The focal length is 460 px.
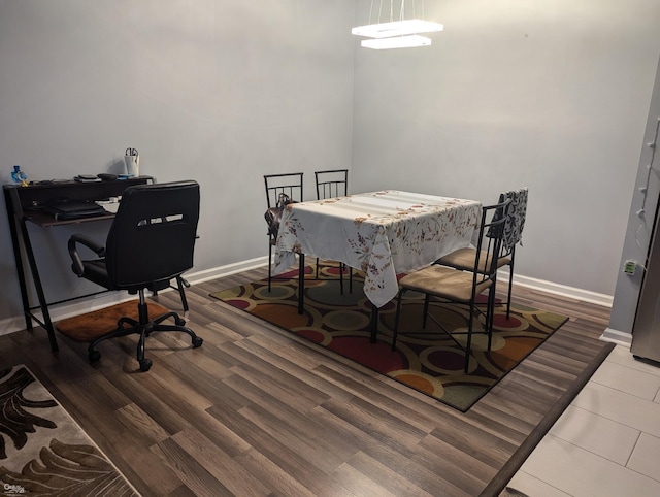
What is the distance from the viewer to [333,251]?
2.88 meters

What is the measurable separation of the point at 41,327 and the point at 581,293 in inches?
157

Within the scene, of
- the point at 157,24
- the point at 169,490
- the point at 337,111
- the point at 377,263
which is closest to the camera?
the point at 169,490

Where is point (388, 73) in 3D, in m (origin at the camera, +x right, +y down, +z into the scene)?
(0.58, -1.73, 4.57)

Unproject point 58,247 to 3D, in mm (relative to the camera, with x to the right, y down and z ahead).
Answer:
(-1830, -3, 3109)

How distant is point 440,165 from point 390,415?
9.05 ft

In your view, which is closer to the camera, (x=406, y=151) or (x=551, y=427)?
(x=551, y=427)

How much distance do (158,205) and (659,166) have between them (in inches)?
111

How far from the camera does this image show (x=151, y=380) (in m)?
2.46

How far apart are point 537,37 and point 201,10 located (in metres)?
2.61

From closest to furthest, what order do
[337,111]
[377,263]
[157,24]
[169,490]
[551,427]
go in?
[169,490] < [551,427] < [377,263] < [157,24] < [337,111]

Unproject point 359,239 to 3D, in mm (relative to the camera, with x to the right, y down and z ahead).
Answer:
(173, -52, 2713)

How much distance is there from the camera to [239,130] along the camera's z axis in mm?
4016

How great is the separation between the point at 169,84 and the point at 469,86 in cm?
250

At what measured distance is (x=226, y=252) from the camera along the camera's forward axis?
418 cm

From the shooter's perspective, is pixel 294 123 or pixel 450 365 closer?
pixel 450 365

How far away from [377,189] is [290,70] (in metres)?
1.49

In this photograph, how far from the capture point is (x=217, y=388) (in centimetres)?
241

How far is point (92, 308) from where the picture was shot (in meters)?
3.33

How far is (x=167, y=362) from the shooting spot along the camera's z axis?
2650mm

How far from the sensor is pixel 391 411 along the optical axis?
2.25 metres

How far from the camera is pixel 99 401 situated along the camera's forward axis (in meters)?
2.27

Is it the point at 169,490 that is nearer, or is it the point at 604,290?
the point at 169,490
